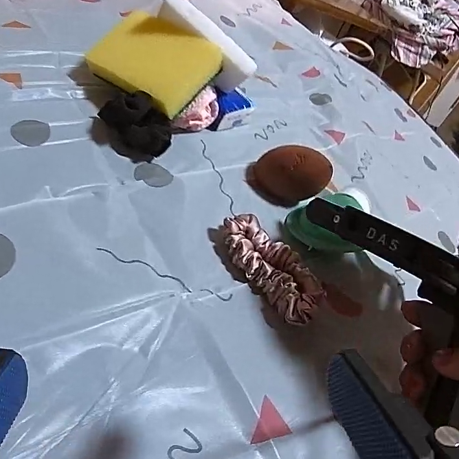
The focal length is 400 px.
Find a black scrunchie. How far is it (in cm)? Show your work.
Pixel: (140, 125)
Endpoints: (115, 97), (165, 151)
Apparent size = sqrt((165 - 115)^2 + (151 - 97)^2) = 74 px
Real size ≈ 5.6 cm
Distance from the camera = focal length * real size / apparent size = 400 * 5.6 / 74 = 30.3 cm
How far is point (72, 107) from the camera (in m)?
0.31
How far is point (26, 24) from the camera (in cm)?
37.8
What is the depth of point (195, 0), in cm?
52.4
